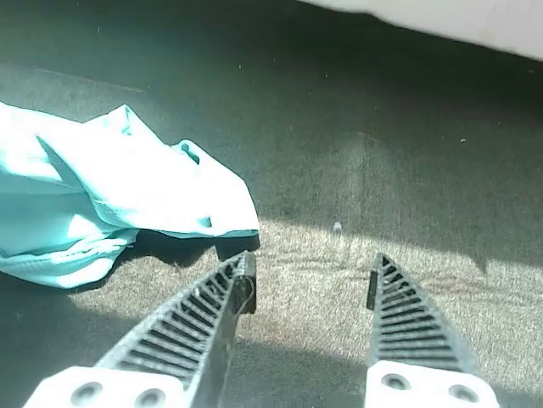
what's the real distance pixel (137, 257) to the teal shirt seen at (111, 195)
5.2 cm
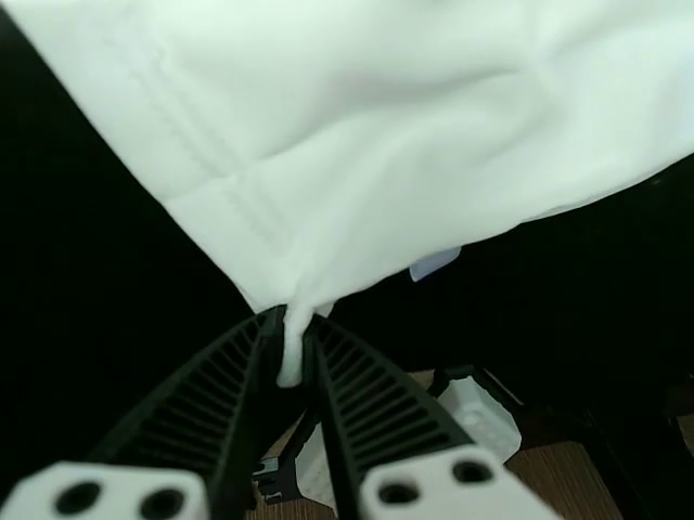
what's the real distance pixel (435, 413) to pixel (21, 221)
13.0 cm
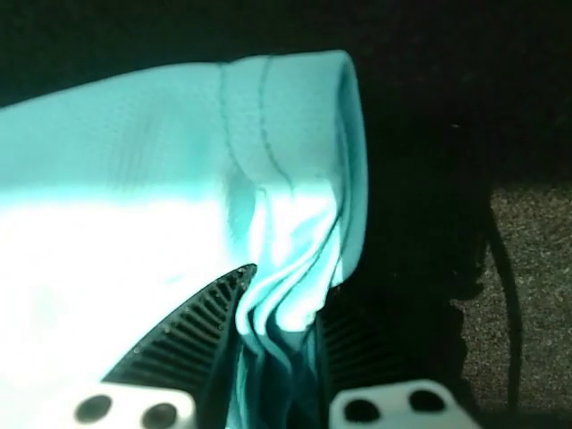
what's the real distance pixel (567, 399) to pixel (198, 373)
13.5 cm
